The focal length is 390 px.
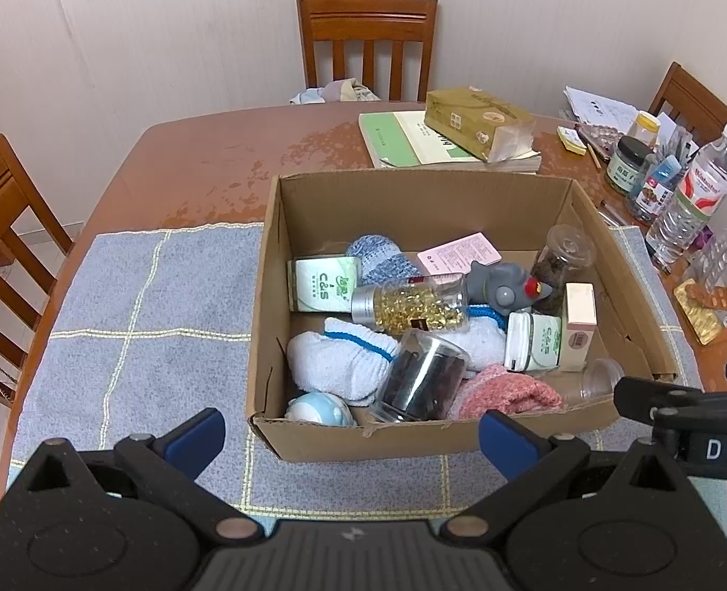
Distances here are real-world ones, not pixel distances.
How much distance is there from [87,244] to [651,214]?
0.785 meters

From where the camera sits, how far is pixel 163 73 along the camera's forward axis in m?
0.983

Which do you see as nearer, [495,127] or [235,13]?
[495,127]

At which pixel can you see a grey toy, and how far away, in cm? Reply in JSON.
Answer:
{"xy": [507, 289], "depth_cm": 30.3}

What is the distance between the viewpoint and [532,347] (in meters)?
0.287

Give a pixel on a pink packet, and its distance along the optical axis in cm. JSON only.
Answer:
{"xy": [460, 252], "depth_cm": 37.1}

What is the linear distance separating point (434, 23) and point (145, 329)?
3.452 ft

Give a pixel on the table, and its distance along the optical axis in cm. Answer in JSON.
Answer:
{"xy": [209, 148], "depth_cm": 54.5}

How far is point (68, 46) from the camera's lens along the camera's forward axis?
809 mm

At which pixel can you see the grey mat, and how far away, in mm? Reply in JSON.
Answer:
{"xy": [145, 301], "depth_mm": 365}

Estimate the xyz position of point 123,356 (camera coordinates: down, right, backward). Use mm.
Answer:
(56, -233, -327)

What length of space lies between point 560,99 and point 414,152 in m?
1.007

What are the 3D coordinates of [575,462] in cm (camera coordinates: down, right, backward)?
(3.9, 5.1, -7.8)

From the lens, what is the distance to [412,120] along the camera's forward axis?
54.7 cm

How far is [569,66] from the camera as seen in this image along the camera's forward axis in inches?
39.69

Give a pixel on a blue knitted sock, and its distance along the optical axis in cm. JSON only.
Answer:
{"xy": [380, 261], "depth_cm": 34.5}

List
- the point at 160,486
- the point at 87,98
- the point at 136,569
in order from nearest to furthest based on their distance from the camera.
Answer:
the point at 136,569 → the point at 160,486 → the point at 87,98

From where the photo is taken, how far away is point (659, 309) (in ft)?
1.223

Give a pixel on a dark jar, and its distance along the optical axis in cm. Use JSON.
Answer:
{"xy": [423, 375], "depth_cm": 25.7}

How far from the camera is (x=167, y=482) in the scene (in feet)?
0.226

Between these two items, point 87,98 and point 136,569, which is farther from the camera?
point 87,98

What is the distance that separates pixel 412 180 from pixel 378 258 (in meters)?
0.076

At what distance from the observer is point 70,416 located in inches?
11.19
